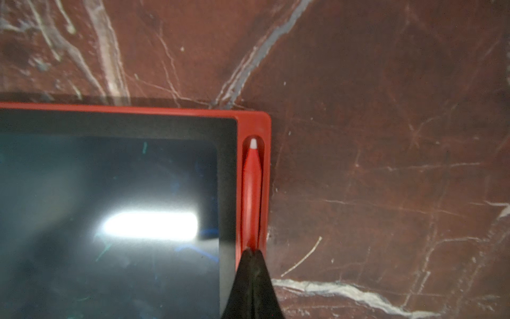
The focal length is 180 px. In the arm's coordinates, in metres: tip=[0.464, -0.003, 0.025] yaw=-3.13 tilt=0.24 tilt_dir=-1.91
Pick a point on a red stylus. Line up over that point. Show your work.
Red stylus: pixel (251, 193)
Where the gripper would land: (250, 247)
Offset right in the image ≈ 0.000 m
Offset up in the image ≈ 0.036 m
Image right, in the arm's axes = (cos(yaw), sin(yaw)) = (cos(-3.13), sin(-3.13)) = (-1.000, -0.012)
Image up, in the arm's axes = (-sin(yaw), cos(yaw)) = (0.012, -1.000)
Move = offset right * image right + offset up * image up = 0.000 * (-1.000, -0.012) + 0.036 * (0.012, -1.000) = (0.000, -0.036) m
Target = tip + move = (0.464, -0.003) + (0.000, -0.036) = (0.464, -0.039) m
Length of the move = sqrt(0.000^2 + (-0.036)^2) = 0.036 m
Already lined up (within 0.02 m)? 0.036 >= 0.02, so no
